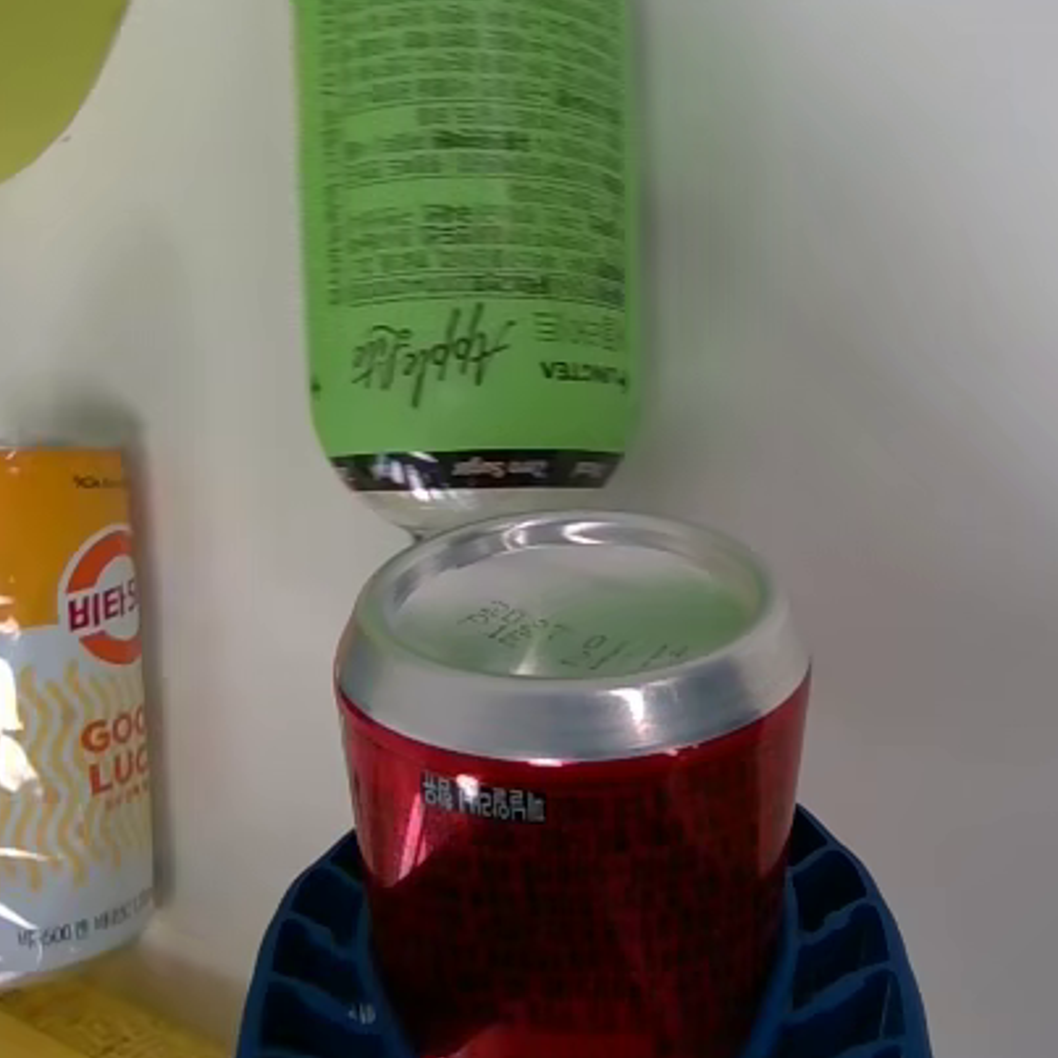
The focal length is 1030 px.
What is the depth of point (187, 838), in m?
0.282
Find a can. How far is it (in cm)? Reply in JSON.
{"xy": [51, 752], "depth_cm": 24.8}
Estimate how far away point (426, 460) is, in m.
0.171
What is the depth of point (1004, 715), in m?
0.190
